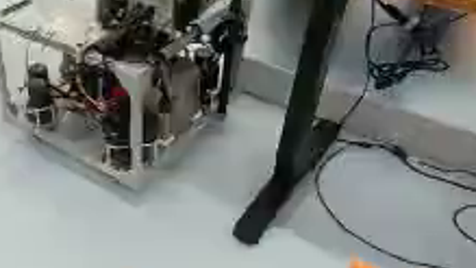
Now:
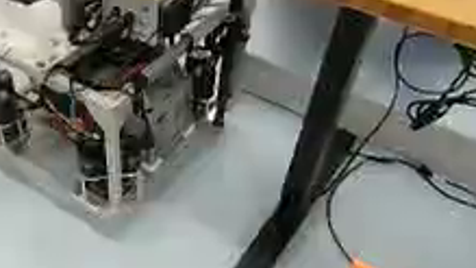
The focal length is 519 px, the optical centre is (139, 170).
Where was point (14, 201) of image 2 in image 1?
[47, 175]
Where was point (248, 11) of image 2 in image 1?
[245, 15]
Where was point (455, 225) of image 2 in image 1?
[426, 194]
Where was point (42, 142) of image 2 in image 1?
[70, 127]
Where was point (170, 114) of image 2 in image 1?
[182, 96]
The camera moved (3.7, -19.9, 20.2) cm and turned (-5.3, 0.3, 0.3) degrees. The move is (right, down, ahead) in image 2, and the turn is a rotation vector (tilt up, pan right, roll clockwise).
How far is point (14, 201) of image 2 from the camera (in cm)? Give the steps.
In image 1: (47, 175)
Lens distortion: small
With the camera's turn undone = (47, 175) rotated by (5.3, -0.3, -0.3) degrees = (44, 127)
Parallax in y = 127 - 201 = -74 px
Pixels from centre = 127 - 170 = -43 px
Depth = (focal length * move down - pixels from centre * move ahead) / parallax = (519 * (-19.9) - (-43) * 20.2) / (-74) = (-10328.1 - (-868.6)) / (-74) = -9459.5 / (-74) = 127.8 cm
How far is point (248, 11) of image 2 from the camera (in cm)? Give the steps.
In image 1: (245, 15)
Lens distortion: small
With the camera's turn undone = (245, 15) rotated by (5.3, -0.3, -0.3) degrees = (245, -39)
Parallax in y = -39 - 11 = -50 px
Pixels from centre = -39 - 170 = -209 px
Depth = (focal length * move down - pixels from centre * move ahead) / parallax = (519 * (-19.9) - (-209) * 20.2) / (-50) = (-10328.1 - (-4221.8)) / (-50) = -6106.3 / (-50) = 122.1 cm
